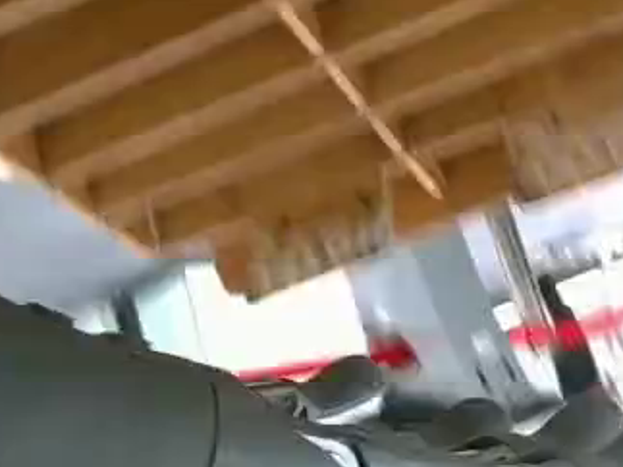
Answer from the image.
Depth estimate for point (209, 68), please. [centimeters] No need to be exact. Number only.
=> 28
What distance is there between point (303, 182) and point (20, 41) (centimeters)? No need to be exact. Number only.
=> 10
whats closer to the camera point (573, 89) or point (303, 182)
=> point (573, 89)
